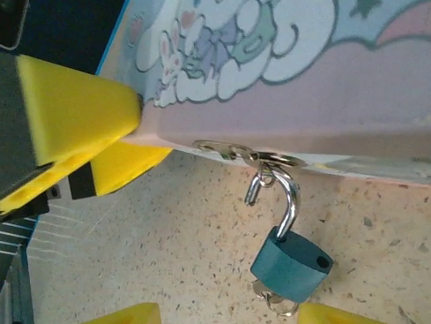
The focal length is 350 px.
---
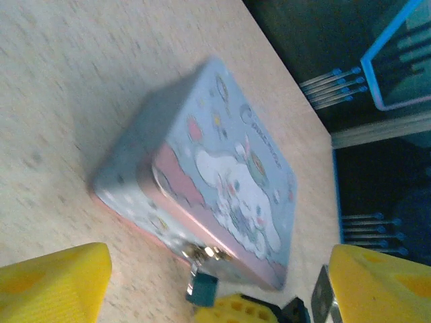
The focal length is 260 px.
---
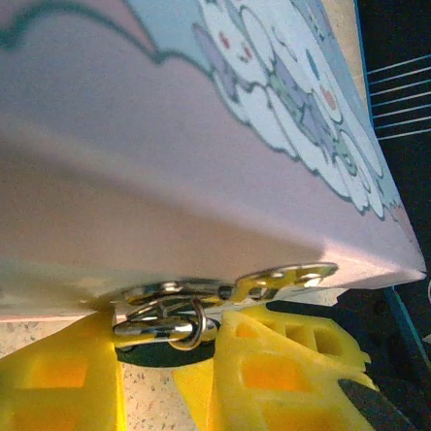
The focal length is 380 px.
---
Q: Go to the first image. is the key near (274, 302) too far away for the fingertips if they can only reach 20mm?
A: Yes
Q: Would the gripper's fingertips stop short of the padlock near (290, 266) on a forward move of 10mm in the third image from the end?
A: Yes
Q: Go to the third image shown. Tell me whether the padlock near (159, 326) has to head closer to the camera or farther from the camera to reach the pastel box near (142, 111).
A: closer
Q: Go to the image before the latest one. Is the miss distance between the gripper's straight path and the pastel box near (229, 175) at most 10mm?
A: No
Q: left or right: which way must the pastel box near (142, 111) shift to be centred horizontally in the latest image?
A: right
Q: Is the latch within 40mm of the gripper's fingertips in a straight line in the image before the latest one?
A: No
